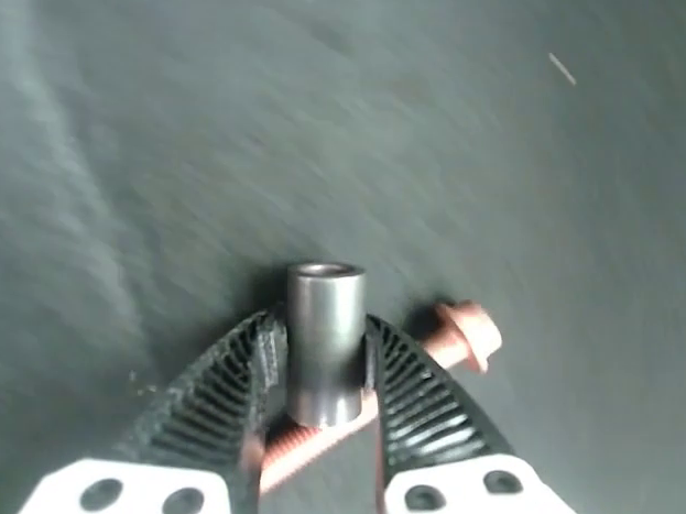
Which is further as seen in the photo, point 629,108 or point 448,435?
point 629,108

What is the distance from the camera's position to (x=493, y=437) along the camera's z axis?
0.289ft

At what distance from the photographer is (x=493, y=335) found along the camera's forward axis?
0.519ft

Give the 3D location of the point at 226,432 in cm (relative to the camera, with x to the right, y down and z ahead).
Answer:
(-2.0, 3.0, 8.7)

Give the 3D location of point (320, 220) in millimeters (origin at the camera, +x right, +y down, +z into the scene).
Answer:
(-6, -11, 147)

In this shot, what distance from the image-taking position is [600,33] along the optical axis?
17.4cm

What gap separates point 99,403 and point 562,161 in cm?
16.4

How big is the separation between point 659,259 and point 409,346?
14.2 cm

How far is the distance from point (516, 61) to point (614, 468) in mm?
169

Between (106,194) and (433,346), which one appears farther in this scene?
(433,346)

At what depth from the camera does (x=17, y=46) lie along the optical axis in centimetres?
11.1

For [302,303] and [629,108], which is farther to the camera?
[629,108]

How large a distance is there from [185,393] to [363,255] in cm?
7.3

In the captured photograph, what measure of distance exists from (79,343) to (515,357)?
14.1 cm

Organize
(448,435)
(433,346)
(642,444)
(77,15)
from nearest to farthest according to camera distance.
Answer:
(448,435), (77,15), (433,346), (642,444)

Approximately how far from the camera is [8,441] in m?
0.124

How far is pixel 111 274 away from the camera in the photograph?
0.419 feet

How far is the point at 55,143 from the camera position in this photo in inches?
4.65

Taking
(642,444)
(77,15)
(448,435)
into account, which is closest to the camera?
(448,435)

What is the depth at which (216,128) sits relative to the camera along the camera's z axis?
0.132 metres

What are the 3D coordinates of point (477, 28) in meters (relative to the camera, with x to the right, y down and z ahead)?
(0.042, -0.071, 0.155)

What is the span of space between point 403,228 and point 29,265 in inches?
4.01

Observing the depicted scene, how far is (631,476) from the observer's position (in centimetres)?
21.7
